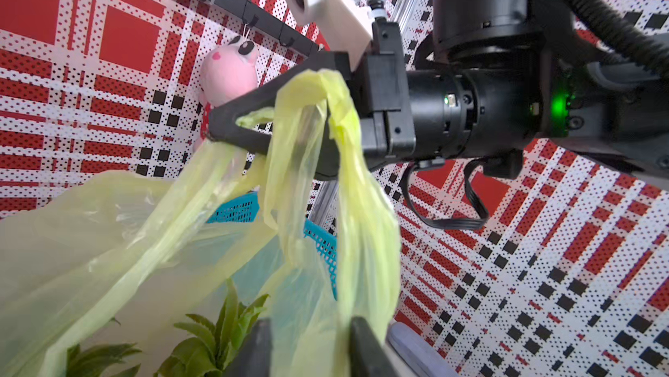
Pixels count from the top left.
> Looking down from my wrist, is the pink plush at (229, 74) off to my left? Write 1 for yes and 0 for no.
1
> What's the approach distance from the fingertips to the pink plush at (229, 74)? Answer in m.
About 0.373 meters, forward only.
